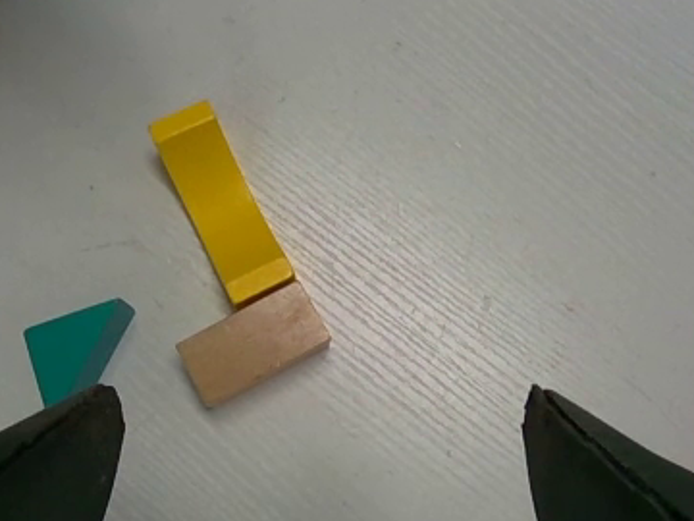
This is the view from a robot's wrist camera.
Query: camera to point x=492, y=107 distance pls
(Unit: millimeters)
Result: 316
Query: Estimate how far from the lens point x=411, y=352 is. (Unit: millimeters)
Result: 291
Query: Distance, point x=411, y=352 to point x=195, y=209? (Unit: millimeters)
Result: 98
